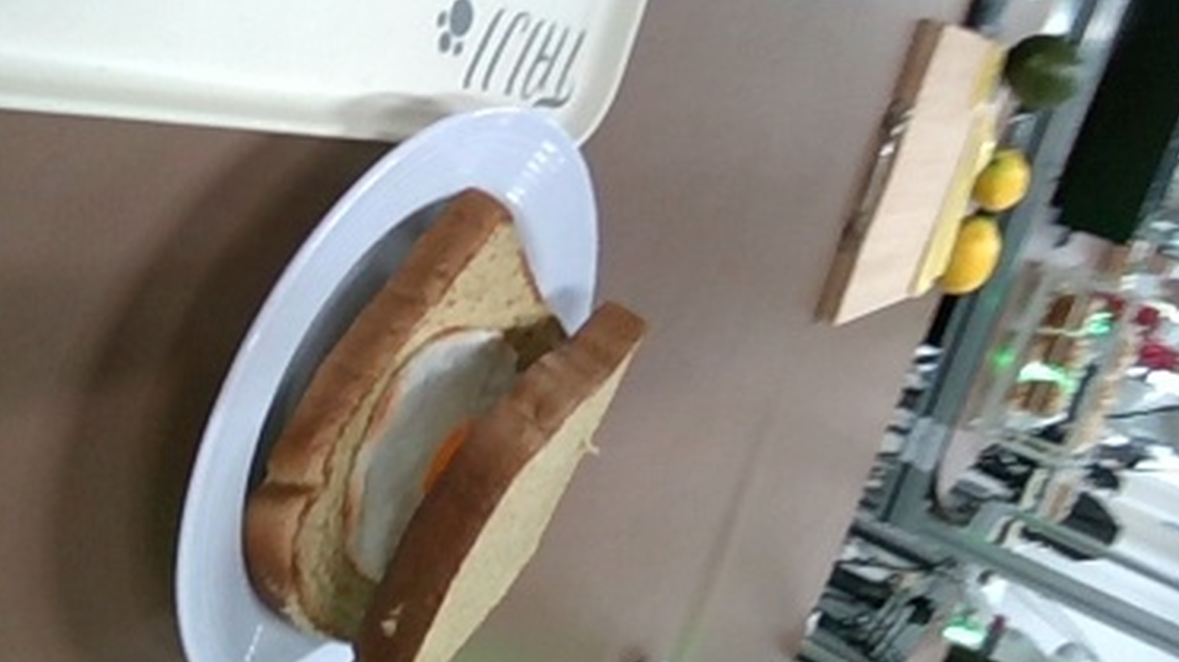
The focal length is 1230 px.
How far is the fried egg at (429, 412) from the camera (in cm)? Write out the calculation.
Physical span ≈ 7.8 cm
Opposite edges: (350, 529), (486, 331)
Apparent span = √((486 - 350)² + (529 - 331)²) = 240 px
Depth = focal length × physical span / apparent span = 1230 × 7.8 / 240 = 40.0 cm
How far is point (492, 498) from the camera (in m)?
0.337
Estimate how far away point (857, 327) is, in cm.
108.3
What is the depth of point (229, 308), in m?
0.359
